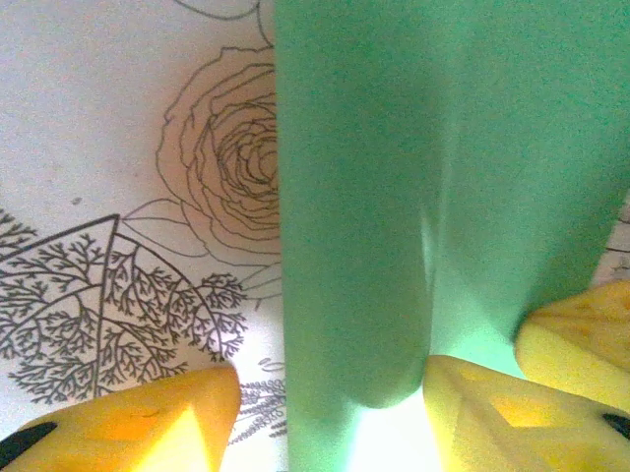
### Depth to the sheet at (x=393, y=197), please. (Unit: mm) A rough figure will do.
Roughly 76 mm.

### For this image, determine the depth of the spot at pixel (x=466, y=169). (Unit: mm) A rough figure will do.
Approximately 81 mm.

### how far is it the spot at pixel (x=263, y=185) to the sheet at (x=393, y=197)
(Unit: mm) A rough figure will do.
Best guess: 26 mm.

